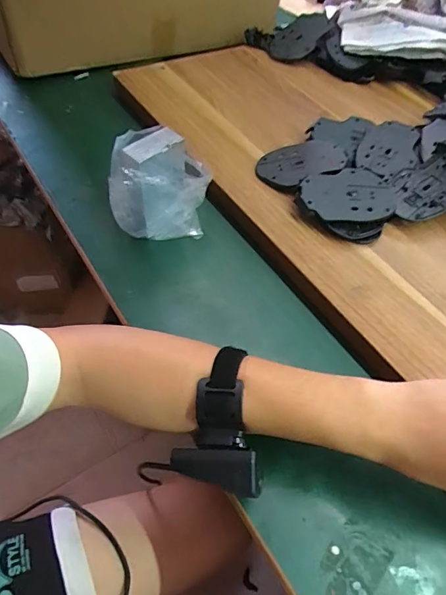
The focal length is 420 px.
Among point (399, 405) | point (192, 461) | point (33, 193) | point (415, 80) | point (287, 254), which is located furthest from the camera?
point (33, 193)

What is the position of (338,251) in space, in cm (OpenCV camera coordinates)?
(12.8, -5.1, 46.7)

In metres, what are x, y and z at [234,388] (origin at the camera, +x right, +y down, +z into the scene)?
(0.009, 0.068, 0.315)

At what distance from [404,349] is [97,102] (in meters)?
0.538

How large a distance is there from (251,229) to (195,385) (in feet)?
0.754

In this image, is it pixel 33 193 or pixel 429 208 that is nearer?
pixel 429 208

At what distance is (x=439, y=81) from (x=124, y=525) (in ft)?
2.644

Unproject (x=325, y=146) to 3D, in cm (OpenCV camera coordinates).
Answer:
(13.0, -19.2, 53.7)

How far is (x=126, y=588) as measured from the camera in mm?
427

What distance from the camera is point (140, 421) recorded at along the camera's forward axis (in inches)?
13.37

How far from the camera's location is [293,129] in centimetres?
67.5

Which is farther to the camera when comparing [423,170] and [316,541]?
[423,170]

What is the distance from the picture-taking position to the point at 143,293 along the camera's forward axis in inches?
17.25

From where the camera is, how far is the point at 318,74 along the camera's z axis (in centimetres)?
71.6

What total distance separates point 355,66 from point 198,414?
0.696m

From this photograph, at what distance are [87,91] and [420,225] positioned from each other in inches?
20.25

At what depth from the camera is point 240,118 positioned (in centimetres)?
63.7

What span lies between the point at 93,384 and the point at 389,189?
0.402 metres

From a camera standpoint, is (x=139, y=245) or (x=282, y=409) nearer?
(x=282, y=409)

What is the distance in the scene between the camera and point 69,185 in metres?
0.514

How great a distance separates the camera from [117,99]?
0.600 meters

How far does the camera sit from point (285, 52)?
754 millimetres

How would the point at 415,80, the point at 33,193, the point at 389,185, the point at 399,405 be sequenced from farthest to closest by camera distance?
the point at 33,193, the point at 415,80, the point at 389,185, the point at 399,405
